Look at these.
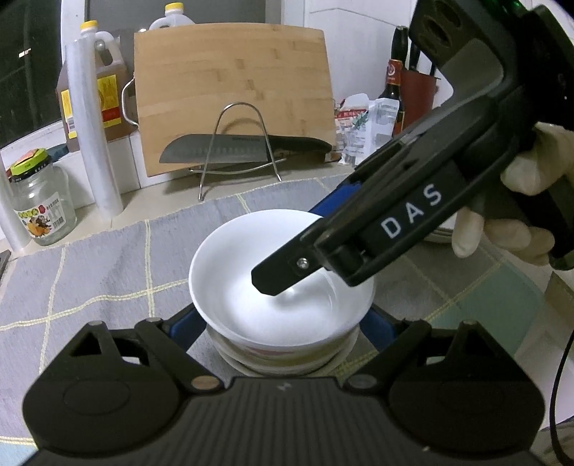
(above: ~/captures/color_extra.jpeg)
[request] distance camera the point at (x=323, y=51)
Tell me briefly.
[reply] The point at (x=323, y=51) is at a depth of 422 millimeters.
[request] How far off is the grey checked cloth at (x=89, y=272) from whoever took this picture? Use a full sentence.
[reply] The grey checked cloth at (x=89, y=272) lies at roughly 274 millimeters from the camera.
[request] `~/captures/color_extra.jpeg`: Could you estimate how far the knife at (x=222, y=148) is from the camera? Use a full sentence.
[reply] Looking through the camera, the knife at (x=222, y=148) is about 398 millimeters away.
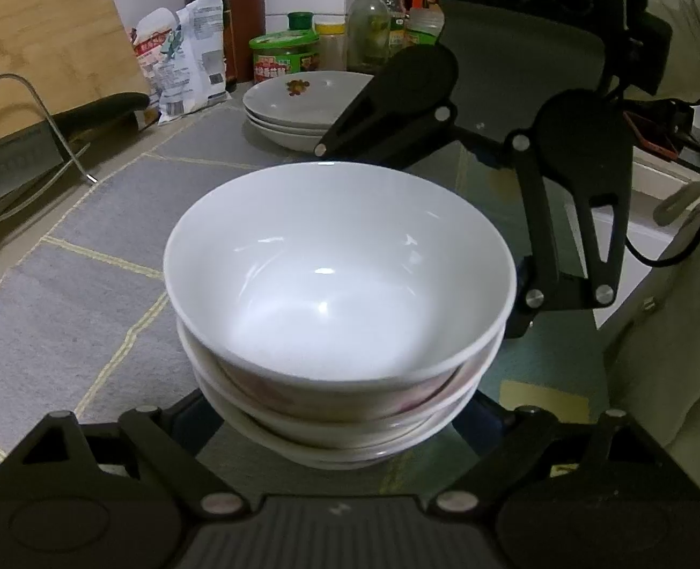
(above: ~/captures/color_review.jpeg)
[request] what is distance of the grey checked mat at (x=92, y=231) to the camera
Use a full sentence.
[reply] From the viewpoint of this photo, the grey checked mat at (x=92, y=231) is 276 millimeters away.
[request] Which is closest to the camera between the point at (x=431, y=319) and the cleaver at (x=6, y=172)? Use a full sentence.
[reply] Looking at the point at (x=431, y=319) and the cleaver at (x=6, y=172), what sits nearer the lens is the point at (x=431, y=319).
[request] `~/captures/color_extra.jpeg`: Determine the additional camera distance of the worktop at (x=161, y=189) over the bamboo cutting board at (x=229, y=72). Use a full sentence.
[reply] The range offset of the worktop at (x=161, y=189) beyond the bamboo cutting board at (x=229, y=72) is 81 millimeters.
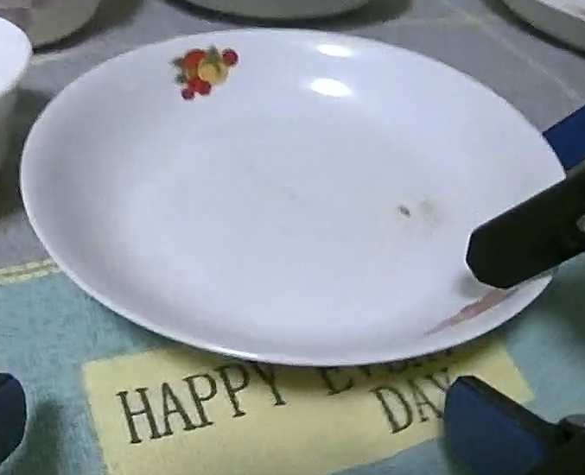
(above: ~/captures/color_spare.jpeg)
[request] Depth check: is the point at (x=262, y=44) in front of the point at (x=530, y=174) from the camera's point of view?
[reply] No.
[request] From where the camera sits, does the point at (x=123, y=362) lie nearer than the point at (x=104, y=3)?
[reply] Yes.
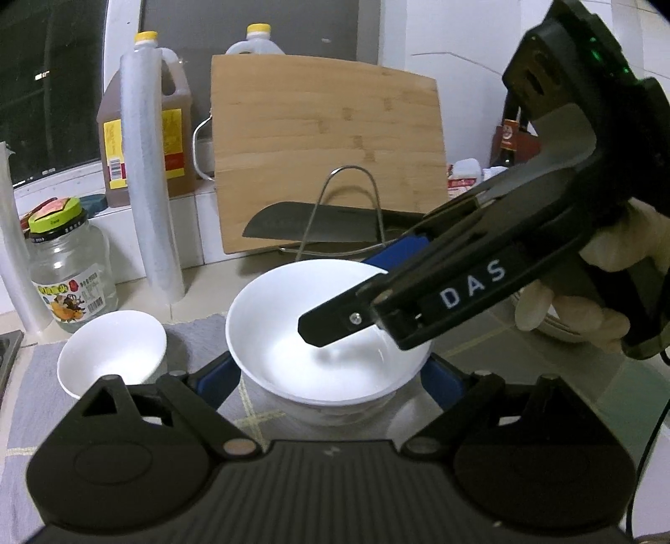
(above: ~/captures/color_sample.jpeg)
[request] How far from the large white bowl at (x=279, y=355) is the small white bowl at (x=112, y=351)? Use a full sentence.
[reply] Taking depth into account, the small white bowl at (x=112, y=351) and the large white bowl at (x=279, y=355) are 194 millimeters apart.
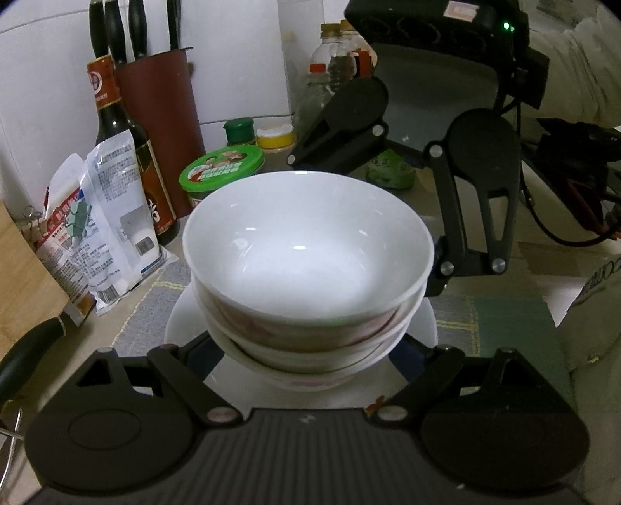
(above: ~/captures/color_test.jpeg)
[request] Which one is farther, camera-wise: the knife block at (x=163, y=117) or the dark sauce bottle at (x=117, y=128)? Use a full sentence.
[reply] Of the pair the knife block at (x=163, y=117) and the dark sauce bottle at (x=117, y=128), the one farther out is the knife block.
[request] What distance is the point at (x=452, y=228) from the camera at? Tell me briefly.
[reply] The point at (x=452, y=228) sits 132 millimeters from the camera.
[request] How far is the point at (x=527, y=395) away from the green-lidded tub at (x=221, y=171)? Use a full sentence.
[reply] The direct distance between the point at (x=527, y=395) and the green-lidded tub at (x=221, y=171) works out to 310 millimeters.
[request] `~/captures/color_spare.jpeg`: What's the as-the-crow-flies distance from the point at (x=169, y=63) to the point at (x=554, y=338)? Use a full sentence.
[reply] The vector from the point at (x=169, y=63) to the point at (x=554, y=338) has a length of 189 millimeters.
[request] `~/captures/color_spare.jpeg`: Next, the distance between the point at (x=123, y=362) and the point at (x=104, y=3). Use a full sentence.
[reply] The estimated distance from the point at (x=104, y=3) to the point at (x=123, y=362) is 284 millimeters.
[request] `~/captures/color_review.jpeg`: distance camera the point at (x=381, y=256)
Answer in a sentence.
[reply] The distance between the camera and the point at (x=381, y=256) comes out to 159 millimeters.
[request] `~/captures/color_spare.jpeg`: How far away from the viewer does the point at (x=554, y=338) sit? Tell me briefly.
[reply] The point at (x=554, y=338) is at a depth of 198 millimeters.
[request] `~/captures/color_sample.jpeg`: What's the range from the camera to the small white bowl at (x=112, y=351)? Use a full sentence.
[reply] The z-distance from the camera to the small white bowl at (x=112, y=351) is 239 millimeters.
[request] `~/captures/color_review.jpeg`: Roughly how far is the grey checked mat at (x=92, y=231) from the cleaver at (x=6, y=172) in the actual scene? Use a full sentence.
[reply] The grey checked mat at (x=92, y=231) and the cleaver at (x=6, y=172) sit about 100 millimeters from each other.
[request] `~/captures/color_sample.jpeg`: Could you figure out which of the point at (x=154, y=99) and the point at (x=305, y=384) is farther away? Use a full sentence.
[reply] Out of the point at (x=154, y=99) and the point at (x=305, y=384), the one further from the camera is the point at (x=154, y=99).
